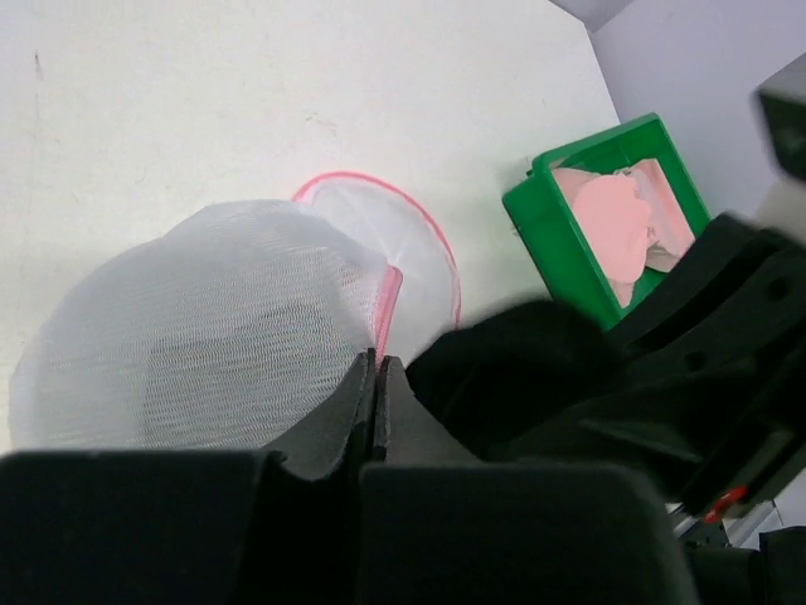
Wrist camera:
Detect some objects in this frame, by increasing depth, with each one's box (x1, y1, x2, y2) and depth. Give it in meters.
- green plastic box: [502, 113, 709, 328]; 0.460 m
- pink cloth: [553, 159, 694, 308]; 0.559 m

